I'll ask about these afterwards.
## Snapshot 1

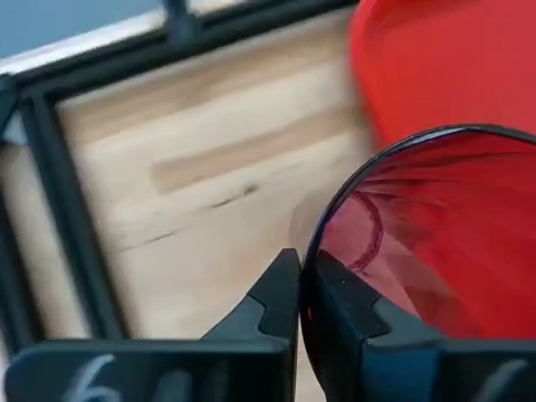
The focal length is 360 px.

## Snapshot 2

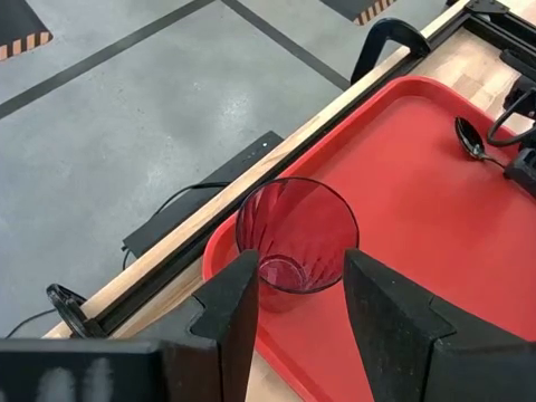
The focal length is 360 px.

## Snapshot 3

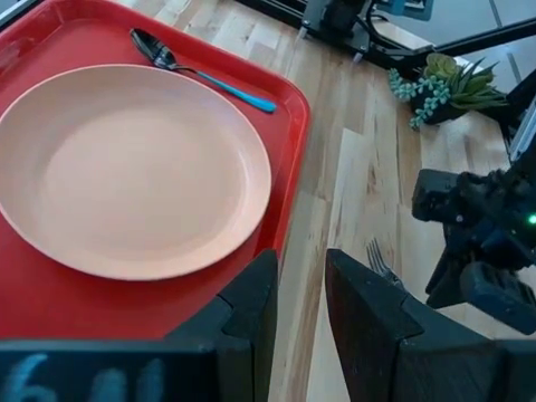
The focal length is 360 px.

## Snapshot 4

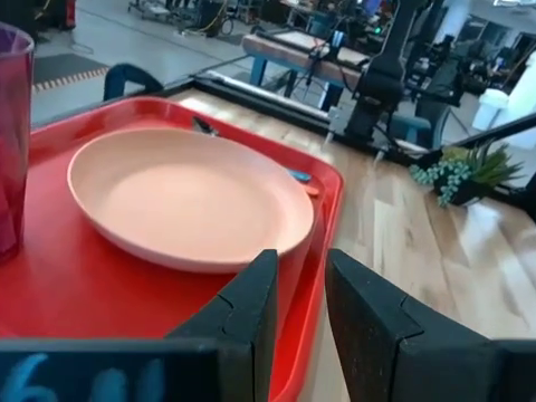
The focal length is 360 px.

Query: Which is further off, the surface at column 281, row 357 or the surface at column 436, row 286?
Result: surface at column 436, row 286
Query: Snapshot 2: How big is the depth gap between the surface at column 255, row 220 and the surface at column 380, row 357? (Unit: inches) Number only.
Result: 8.8
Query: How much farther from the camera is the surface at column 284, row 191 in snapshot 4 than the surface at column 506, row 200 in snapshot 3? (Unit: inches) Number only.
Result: 6.8
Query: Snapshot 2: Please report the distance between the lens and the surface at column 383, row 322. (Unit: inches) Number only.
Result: 3.1
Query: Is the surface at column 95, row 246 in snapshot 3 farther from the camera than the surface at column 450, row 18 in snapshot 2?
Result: No
